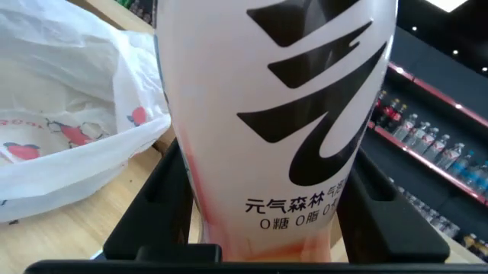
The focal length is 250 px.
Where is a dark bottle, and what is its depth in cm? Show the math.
Location: (397, 117)
Opposite edges: (390, 131), (405, 104)
Span in pixels = √((405 − 390)² + (131 − 104)²) = 31 px
Real span ≈ 20.5 cm
Depth = focal length × real span / span in pixels = 250 × 20.5 / 31 = 165.3 cm
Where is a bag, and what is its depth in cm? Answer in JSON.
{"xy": [85, 115], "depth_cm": 41.2}
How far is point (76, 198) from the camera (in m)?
0.254
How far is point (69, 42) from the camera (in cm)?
35.2
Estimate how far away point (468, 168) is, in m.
1.551
